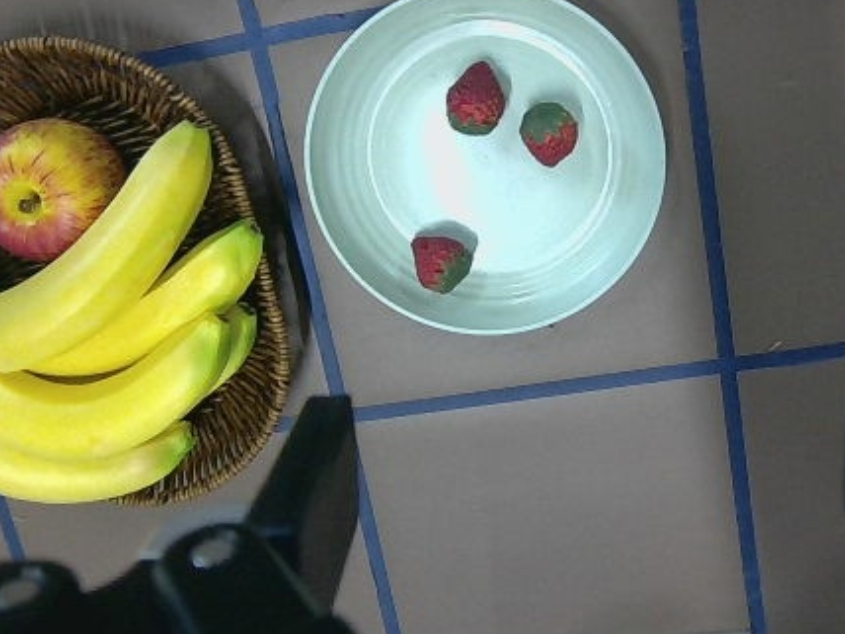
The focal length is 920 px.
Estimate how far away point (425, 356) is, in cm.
56.4
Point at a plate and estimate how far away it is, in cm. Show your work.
Position in the image: (555, 234)
Edge pixels: (305, 157), (664, 157)
Apparent size = 664 - 305 = 359 px
Actual size ≈ 19.8 cm
Depth = focal length * actual size / apparent size = 920 * 19.8 / 359 = 50.7 cm
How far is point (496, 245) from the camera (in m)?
0.538
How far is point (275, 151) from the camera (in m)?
0.535
